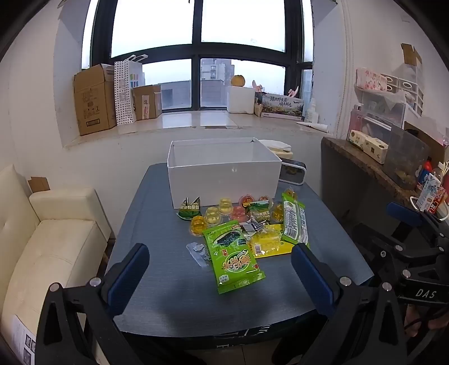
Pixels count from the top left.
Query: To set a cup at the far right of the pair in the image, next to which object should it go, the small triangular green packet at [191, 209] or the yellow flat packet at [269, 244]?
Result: The yellow flat packet
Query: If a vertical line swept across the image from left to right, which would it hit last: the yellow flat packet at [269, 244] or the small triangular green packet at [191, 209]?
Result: The yellow flat packet
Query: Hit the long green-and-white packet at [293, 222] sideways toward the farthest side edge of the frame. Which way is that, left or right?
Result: Left
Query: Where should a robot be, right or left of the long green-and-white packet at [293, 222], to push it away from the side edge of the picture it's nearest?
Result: Right
